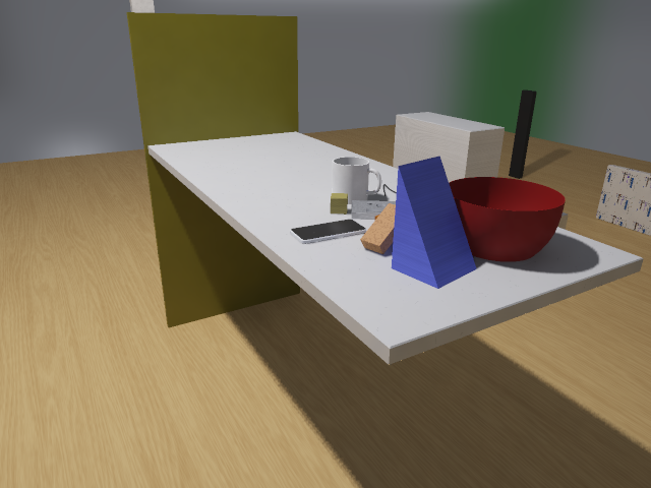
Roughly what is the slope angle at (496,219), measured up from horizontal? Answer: 88°
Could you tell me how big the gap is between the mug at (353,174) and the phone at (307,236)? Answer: 0.124 m
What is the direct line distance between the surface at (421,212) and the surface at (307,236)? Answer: 0.264 m
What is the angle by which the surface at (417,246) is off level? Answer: 90°
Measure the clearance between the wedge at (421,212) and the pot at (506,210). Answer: 0.014 m
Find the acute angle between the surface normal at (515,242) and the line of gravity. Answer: 74°
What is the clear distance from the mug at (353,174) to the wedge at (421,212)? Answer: 0.295 m
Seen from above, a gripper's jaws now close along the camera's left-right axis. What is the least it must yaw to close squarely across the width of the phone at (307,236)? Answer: 63°
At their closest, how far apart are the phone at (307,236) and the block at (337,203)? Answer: 0.051 m
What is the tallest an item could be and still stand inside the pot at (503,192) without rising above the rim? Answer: 0.107 m
